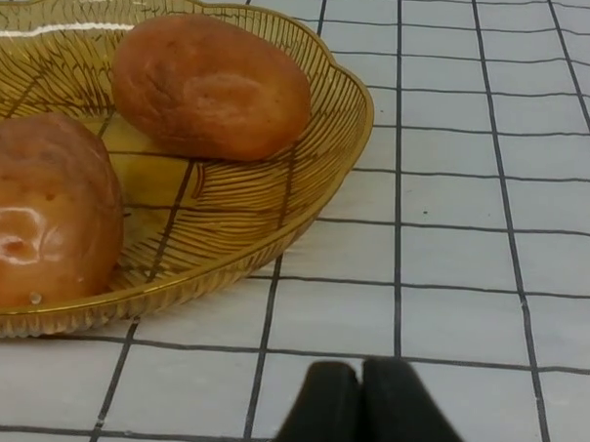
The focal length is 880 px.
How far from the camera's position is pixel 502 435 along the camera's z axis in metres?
0.294

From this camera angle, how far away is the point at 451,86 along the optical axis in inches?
19.12

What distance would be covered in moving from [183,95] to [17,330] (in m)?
0.133

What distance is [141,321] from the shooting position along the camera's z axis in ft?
1.102

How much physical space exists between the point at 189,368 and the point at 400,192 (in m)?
0.139

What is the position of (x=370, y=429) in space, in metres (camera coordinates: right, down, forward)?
(0.008, 0.023, 0.099)

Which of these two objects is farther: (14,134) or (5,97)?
(5,97)

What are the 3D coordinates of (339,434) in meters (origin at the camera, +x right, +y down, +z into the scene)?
(0.005, 0.023, 0.094)

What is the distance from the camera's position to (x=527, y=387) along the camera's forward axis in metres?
0.309

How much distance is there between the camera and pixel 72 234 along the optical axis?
11.73 inches

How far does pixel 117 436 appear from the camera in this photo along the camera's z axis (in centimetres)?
29.4

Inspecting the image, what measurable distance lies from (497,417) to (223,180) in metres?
0.172

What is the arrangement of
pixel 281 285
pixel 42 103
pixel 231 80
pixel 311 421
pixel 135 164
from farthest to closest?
pixel 42 103 → pixel 135 164 → pixel 231 80 → pixel 281 285 → pixel 311 421

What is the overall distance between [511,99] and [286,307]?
0.674ft

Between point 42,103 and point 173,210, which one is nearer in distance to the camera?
point 173,210

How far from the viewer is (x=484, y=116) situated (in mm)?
460

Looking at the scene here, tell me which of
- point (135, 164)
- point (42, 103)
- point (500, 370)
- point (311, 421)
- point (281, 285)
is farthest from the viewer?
point (42, 103)

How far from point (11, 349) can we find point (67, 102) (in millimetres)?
179

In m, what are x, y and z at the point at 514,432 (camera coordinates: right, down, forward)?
(0.073, 0.070, 0.294)

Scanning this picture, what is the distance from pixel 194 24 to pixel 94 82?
9.2 centimetres

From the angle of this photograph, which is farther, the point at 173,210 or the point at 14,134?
the point at 173,210

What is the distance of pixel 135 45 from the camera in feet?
1.335

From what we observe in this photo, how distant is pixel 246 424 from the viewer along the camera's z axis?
11.71 inches
